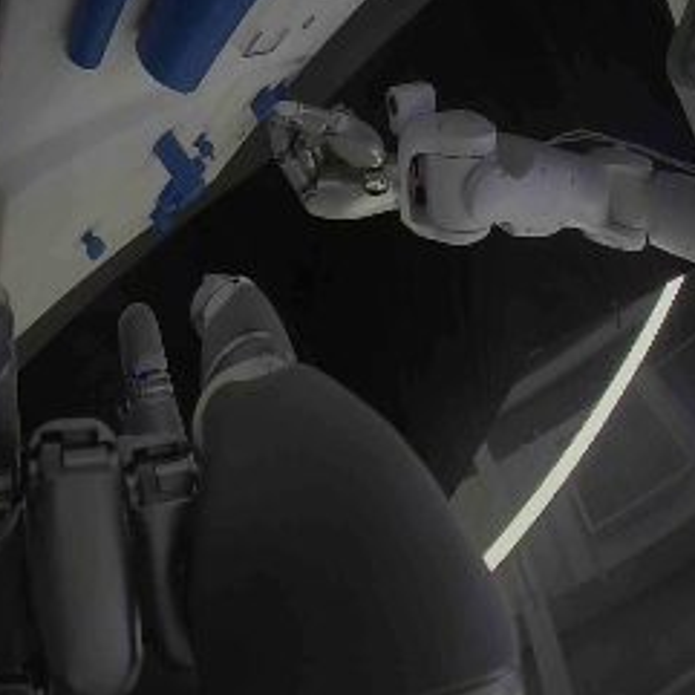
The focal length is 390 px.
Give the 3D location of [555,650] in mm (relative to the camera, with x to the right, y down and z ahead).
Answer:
(1576, 1619, 2274)

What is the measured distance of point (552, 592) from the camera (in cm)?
244.7

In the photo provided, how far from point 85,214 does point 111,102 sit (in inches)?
2.76

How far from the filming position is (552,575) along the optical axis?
8.188ft

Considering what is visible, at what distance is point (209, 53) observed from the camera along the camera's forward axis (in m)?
0.13

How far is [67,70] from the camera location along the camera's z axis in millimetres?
106

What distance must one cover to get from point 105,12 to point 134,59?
0.209ft

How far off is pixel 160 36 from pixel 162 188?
0.783 ft

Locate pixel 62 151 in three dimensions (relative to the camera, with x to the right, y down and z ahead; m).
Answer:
(-0.120, -0.074, 0.131)

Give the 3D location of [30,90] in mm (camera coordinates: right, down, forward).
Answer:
(-104, -77, 94)

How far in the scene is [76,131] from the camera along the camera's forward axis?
0.457ft

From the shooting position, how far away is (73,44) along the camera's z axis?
0.09m

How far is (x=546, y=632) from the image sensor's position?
2.35 m

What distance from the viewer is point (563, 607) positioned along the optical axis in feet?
7.80

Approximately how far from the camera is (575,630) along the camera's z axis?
2280 mm
